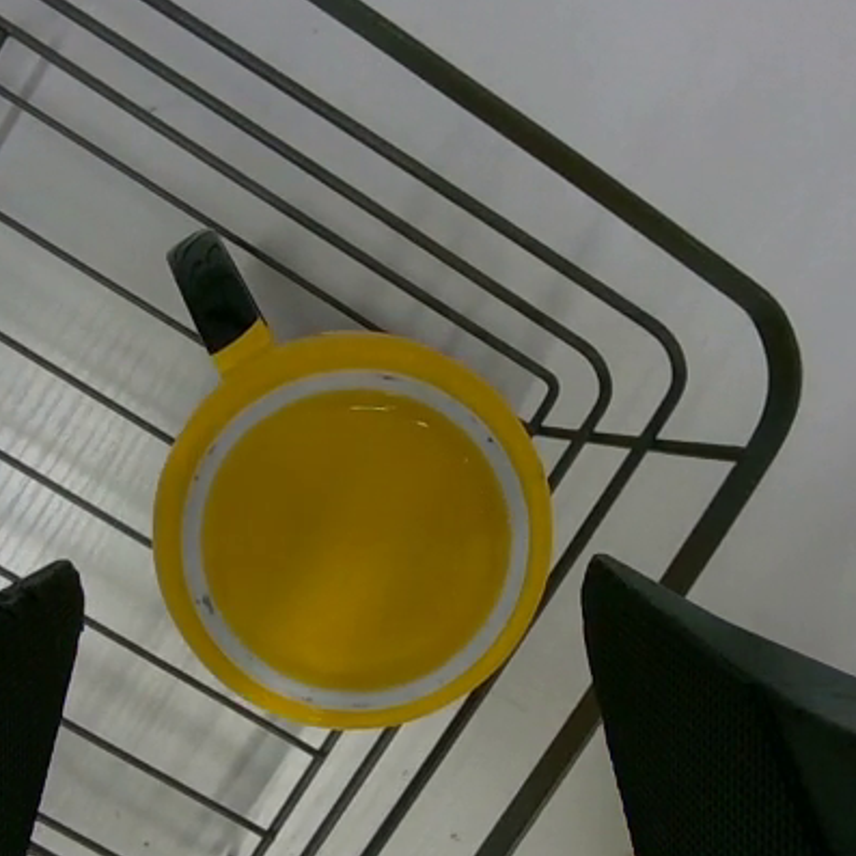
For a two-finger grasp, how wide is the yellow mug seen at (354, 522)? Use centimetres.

7.7cm

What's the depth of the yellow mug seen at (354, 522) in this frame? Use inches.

6.7in

